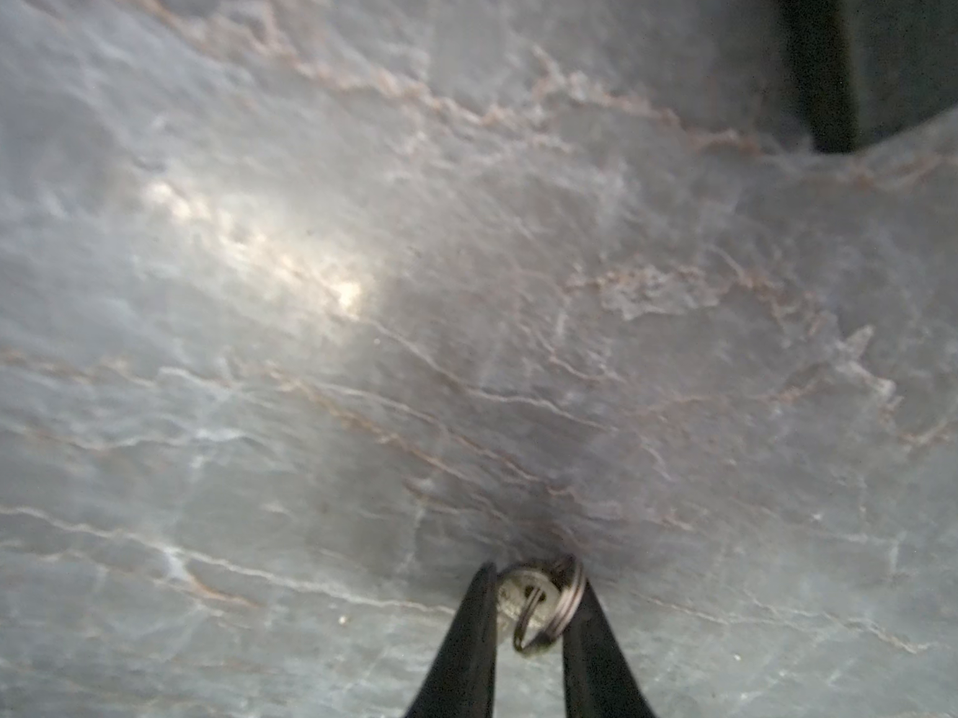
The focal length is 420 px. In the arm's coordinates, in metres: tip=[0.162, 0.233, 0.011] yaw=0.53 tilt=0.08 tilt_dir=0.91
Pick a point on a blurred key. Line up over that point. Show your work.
Blurred key: at (516, 599)
Where the gripper would land: (523, 588)
Error right in the picture ≈ -0.002 m
Error up in the picture ≈ -0.003 m
Picture right, in the arm's axes = (cos(yaw), sin(yaw)) = (cos(0.53), sin(0.53)) = (0.863, 0.506)
Picture up, in the arm's axes = (-sin(yaw), cos(yaw)) = (-0.506, 0.863)
Move = error right × picture right + error up × picture up = -0.002 × (0.863, 0.506) + (-0.003) × (-0.506, 0.863) = (0.000, -0.004) m
Target = tip + move = (0.162, 0.233) + (0.000, -0.004) = (0.162, 0.229) m
Distance to move = √(0.000² + (-0.004)²) = 0.004 m
Lined up to begin with (within 0.02 m)? 0.004 < 0.02, so yes
